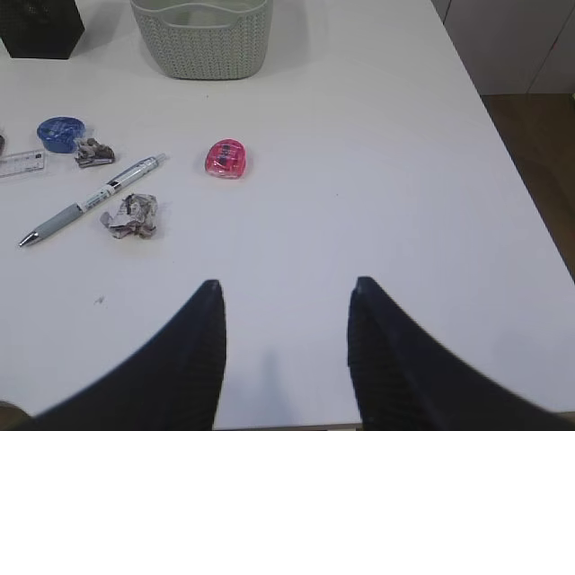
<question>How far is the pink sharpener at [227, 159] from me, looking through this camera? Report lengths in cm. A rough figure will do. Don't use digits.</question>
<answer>forty-three centimetres</answer>
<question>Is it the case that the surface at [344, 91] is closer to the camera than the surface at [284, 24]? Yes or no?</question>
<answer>yes</answer>
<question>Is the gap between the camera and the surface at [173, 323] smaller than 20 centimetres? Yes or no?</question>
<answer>yes</answer>
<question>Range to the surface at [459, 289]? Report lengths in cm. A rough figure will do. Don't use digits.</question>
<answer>thirty-six centimetres</answer>
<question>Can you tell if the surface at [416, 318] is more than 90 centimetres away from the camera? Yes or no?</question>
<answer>no</answer>
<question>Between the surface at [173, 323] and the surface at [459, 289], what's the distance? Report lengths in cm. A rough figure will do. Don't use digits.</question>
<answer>thirty-two centimetres</answer>
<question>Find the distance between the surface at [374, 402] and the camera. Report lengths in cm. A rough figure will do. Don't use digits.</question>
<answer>nine centimetres</answer>
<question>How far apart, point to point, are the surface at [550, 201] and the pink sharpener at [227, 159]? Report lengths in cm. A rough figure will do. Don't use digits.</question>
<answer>one hundred twenty-one centimetres</answer>
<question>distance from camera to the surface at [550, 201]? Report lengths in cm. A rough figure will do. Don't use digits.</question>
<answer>one hundred thirty-one centimetres</answer>
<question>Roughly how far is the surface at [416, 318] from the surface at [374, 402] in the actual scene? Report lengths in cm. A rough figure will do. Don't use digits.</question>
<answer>twenty-seven centimetres</answer>
